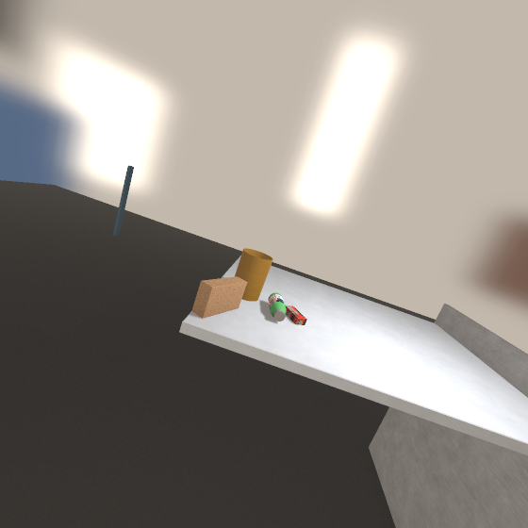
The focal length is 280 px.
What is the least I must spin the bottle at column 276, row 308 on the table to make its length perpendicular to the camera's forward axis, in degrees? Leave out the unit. 87
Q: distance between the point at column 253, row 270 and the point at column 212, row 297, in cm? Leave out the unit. 20.3
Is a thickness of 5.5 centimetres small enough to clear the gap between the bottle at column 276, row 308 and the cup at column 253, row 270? no
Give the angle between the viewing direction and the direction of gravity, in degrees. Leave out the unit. 77
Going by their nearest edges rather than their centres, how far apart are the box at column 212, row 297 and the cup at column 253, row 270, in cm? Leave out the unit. 6.1
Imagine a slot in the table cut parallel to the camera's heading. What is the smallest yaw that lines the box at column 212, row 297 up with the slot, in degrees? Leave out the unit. 28
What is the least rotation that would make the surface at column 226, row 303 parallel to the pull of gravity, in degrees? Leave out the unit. 0
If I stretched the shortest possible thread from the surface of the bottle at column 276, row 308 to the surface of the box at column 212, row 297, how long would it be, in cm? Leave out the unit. 8.8
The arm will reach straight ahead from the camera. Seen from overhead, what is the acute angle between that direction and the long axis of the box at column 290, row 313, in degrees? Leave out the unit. 30
